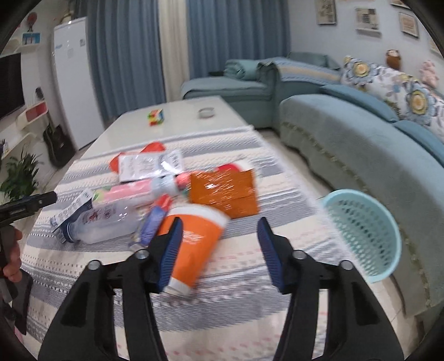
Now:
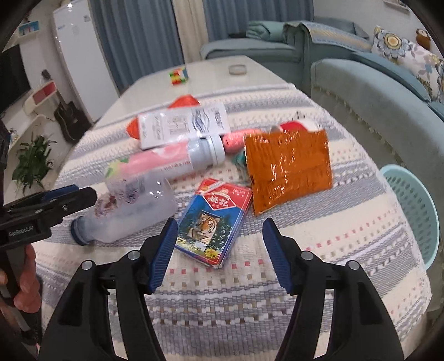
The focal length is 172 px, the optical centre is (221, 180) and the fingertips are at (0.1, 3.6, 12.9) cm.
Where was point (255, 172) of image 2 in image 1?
[195, 201]
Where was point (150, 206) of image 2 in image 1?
[120, 222]
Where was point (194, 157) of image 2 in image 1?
[154, 191]
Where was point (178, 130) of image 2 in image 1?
[146, 169]
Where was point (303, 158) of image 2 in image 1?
[232, 191]
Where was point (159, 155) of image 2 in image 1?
[131, 188]
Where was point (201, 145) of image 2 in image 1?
[160, 182]
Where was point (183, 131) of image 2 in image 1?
[149, 171]
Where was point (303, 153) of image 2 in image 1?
[232, 187]
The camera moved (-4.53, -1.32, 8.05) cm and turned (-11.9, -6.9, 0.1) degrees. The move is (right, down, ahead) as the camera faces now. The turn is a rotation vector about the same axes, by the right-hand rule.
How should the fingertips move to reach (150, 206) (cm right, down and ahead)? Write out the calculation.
Match in image 1: (120, 222)
Lens distortion: too large to triangulate
Depth ≈ 16.9 cm
Right of the camera ≈ -7.5 cm
Down from the camera ≈ 2.7 cm
From the fingertips = (right, down, depth) - fingertips = (-7.5, 2.7, 16.9) - (0.1, 3.6, 12.9) = (-7.6, -0.9, 4.0) cm
Is that point where the fingertips would close? no
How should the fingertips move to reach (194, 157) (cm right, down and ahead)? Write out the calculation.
Match in image 1: (154, 191)
Lens distortion: too large to triangulate
Depth ≈ 20.7 cm
Right of the camera = (x - centre x) · depth / focal length = (194 - 221) · 20.7 / 172 = -3.2 cm
Down from the camera = (y - centre y) · depth / focal length = (157 - 180) · 20.7 / 172 = -2.8 cm
From the fingertips = (right, down, depth) - fingertips = (-3.2, -2.8, 20.7) - (0.1, 3.6, 12.9) = (-3.3, -6.4, 7.8) cm
Is that point where the fingertips would close? no
